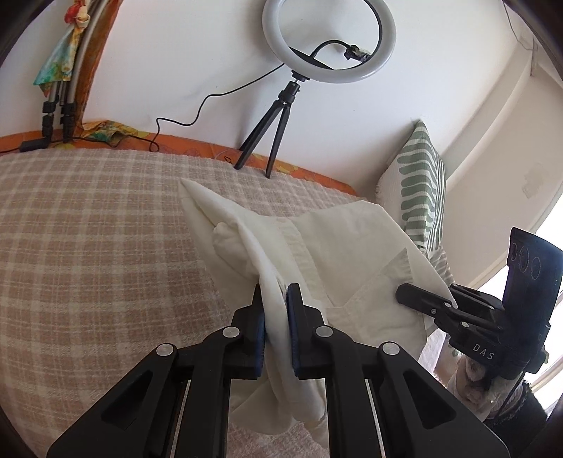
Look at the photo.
Camera-to-pixel 443,160 range? (Unit: millimetres) 953 mm.
Which is the far one, pixel 449,240 or pixel 400,89? Pixel 449,240.
So is pixel 447,225 further from the camera than 830 mm, would you say? Yes.
Estimate depth: pixel 390,338. (Unit: millimetres) 145 mm.
Please report the distance between the lens and pixel 399,159. (Unit: millimetres) 693 mm.
If I'm looking through this camera, how far away is pixel 405,72? (Unit: millimetres) 429 mm.
